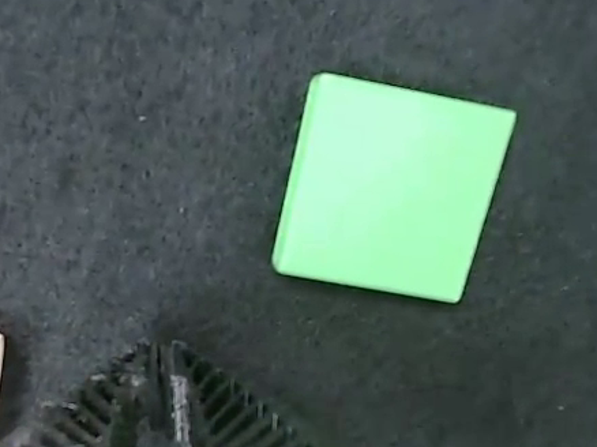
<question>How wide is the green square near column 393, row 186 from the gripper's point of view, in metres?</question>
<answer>~0.04 metres</answer>
